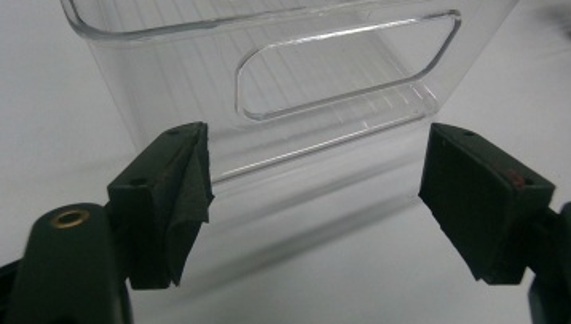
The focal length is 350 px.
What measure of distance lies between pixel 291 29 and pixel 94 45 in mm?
48

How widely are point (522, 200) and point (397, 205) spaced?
8.7 cm

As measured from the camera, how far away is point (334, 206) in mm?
153

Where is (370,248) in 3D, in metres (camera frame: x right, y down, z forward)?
(0.036, 0.036, 0.144)

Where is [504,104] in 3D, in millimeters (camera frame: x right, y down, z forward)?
(132, -35, 202)

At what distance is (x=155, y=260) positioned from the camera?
3.12 inches

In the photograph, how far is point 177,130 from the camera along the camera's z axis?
0.334 feet

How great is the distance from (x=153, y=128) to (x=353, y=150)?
0.098m

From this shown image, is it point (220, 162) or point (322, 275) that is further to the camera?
point (220, 162)

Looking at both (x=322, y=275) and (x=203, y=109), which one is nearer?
(x=203, y=109)

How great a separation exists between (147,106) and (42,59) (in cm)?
11.9

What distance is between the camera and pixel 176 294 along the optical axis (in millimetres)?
126

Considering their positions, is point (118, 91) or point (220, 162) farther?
point (220, 162)

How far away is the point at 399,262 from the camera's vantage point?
0.142m

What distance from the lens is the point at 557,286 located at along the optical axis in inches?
2.48

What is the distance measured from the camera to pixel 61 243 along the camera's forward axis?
2.64 inches

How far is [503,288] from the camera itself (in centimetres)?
14.2

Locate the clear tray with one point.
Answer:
(169, 82)
